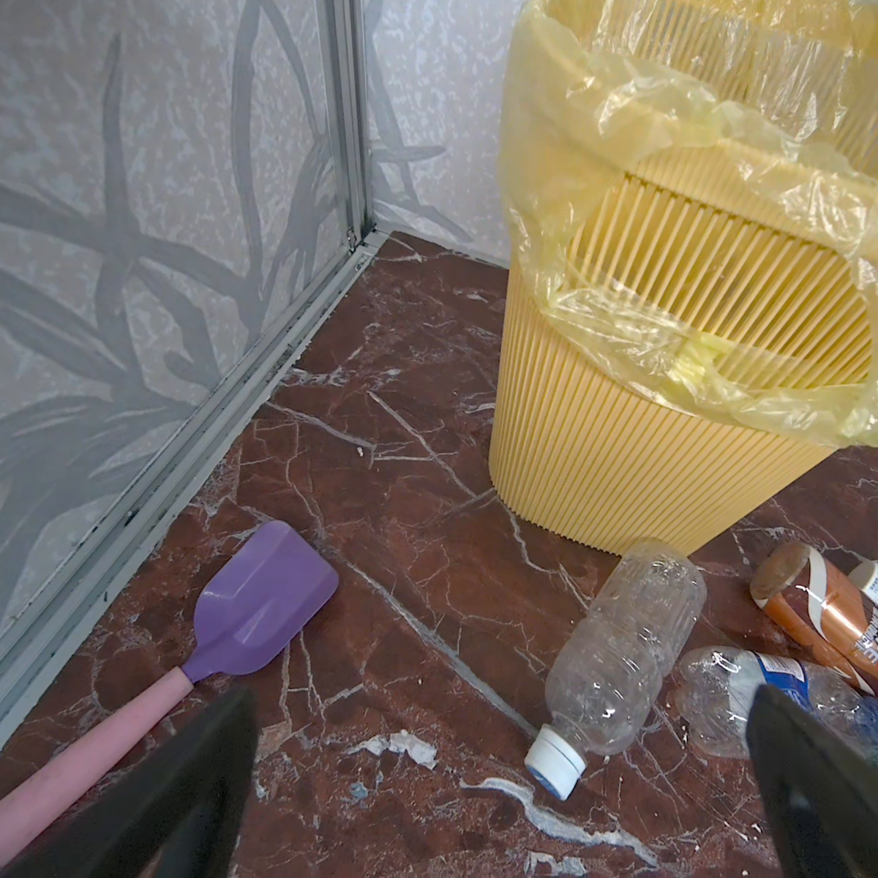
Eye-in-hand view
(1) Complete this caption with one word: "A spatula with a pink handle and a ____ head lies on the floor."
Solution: purple
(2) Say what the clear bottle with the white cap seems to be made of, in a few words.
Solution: thin transparent plastic
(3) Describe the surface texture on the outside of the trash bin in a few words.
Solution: narrow vertical ridges
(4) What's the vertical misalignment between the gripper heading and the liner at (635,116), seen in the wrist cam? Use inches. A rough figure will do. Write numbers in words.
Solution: four inches up
